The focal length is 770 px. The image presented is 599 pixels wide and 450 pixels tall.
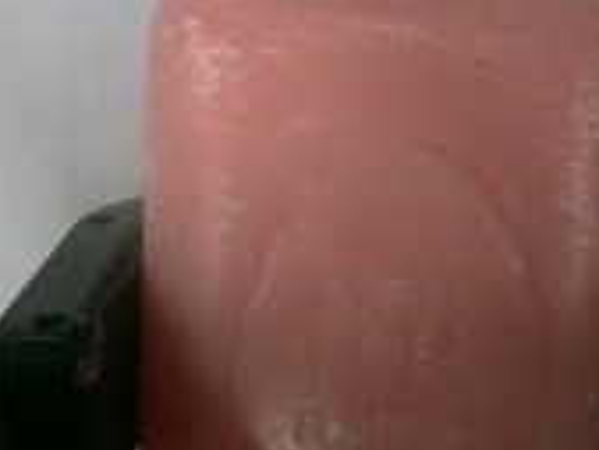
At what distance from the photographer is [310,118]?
0.226ft

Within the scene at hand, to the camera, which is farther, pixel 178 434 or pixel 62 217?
pixel 62 217

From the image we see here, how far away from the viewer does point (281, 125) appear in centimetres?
6.9

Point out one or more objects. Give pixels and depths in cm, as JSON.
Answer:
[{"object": "pink rectangular soap bar", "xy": [391, 331], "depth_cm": 6.9}]

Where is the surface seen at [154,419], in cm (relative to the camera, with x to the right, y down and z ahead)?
(-1.4, 1.9, 7.6)

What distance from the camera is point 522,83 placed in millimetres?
68

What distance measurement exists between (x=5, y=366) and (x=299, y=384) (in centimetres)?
2.6

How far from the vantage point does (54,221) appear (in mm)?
110

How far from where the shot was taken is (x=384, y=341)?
0.069 m

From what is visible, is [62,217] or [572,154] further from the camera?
[62,217]

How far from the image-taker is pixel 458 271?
0.225 ft

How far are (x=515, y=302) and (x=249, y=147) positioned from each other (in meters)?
0.028

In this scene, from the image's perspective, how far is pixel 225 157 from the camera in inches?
2.74

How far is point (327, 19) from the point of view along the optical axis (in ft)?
0.226

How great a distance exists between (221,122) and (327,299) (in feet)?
0.061

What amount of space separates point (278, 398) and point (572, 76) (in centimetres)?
3.9

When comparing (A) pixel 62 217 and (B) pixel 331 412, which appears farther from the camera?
(A) pixel 62 217

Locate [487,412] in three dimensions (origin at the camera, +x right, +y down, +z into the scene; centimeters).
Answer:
(1.7, 1.7, 7.0)
